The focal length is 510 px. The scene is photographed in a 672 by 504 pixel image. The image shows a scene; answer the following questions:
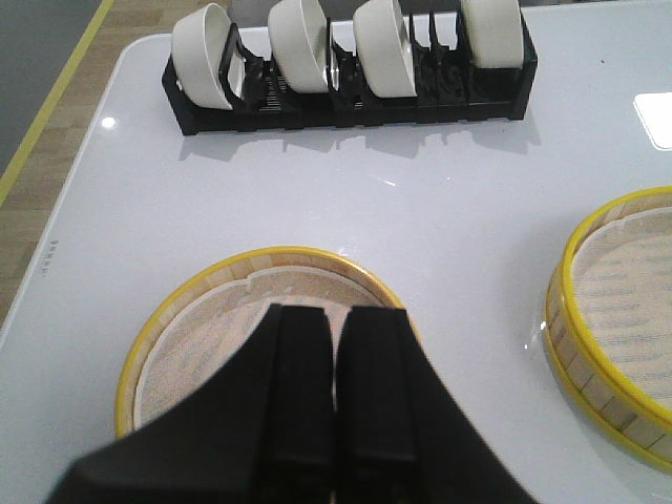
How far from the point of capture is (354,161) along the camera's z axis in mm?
572

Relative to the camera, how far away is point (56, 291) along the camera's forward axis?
1.637 ft

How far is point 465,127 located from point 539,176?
0.103 meters

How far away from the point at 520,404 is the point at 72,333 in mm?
389

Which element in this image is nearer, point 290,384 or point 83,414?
point 290,384

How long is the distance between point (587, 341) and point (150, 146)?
0.501 m

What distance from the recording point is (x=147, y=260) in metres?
0.513

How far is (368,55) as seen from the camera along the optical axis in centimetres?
54.0

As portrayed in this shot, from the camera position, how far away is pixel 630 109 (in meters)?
0.582

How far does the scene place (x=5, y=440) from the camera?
41.6 centimetres

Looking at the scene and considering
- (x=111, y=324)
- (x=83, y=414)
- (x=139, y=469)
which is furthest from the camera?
(x=111, y=324)

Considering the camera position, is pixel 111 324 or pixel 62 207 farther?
pixel 62 207

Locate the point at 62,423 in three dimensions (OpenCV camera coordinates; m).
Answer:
(-0.223, 0.158, 0.421)

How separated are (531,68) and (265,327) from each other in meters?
0.520

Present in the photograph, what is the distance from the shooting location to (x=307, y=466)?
0.230 feet

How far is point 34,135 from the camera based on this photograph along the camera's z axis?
1858 mm

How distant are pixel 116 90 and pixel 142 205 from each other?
214 mm

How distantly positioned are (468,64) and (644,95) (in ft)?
0.675

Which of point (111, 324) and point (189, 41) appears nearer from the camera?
point (111, 324)

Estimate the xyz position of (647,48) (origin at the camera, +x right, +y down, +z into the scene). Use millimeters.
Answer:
(386, -223, 645)

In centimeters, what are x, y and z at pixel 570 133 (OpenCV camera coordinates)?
(25.6, -10.4, 56.8)

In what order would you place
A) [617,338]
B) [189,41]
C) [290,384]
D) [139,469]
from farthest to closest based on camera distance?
1. [189,41]
2. [617,338]
3. [290,384]
4. [139,469]

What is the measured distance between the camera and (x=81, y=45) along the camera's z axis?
7.148 ft
